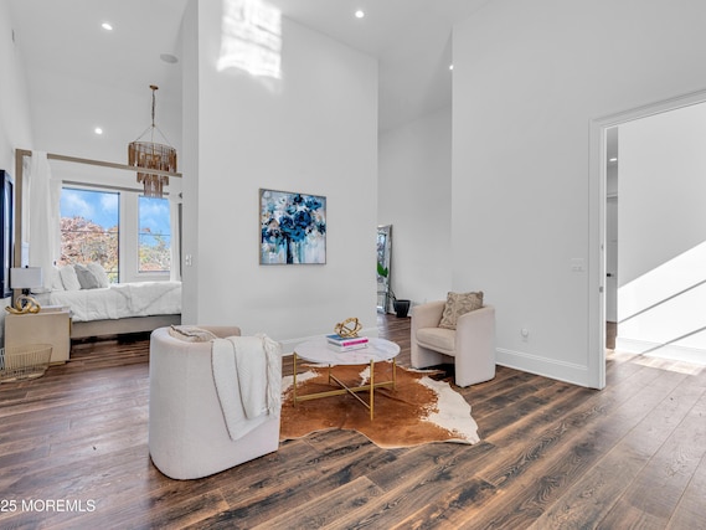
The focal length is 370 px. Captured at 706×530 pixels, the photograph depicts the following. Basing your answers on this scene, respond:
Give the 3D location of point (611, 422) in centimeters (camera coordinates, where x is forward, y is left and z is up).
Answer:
(255, -186, -113)

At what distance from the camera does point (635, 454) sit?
83.7 inches

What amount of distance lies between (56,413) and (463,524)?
3.00m

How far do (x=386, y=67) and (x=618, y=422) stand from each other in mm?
5333

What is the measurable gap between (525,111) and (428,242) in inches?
139

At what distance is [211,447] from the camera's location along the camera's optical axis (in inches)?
78.3

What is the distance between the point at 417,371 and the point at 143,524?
265cm

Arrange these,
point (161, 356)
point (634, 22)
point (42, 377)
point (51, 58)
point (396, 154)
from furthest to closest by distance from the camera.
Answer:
point (396, 154)
point (51, 58)
point (42, 377)
point (634, 22)
point (161, 356)

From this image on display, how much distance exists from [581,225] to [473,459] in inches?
94.8

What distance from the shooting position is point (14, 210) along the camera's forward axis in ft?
14.3

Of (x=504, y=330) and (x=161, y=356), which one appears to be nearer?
(x=161, y=356)

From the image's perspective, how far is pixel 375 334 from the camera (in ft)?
17.2

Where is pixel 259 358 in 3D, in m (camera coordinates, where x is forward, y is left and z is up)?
(2.07, 0.52, -0.52)

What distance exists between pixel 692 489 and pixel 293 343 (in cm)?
369

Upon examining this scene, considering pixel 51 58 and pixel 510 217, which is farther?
pixel 51 58

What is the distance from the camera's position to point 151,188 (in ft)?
18.1

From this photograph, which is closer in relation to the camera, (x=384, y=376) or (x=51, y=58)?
(x=384, y=376)

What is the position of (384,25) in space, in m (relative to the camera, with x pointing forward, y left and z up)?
(4.56, -0.39, 3.00)

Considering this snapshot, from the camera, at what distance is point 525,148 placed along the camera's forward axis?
3.76 meters

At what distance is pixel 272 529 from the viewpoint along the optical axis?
1581mm

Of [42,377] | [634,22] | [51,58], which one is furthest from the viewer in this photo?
[51,58]

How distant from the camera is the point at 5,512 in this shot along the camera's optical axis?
5.73 feet

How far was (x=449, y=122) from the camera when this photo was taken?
6.72 m
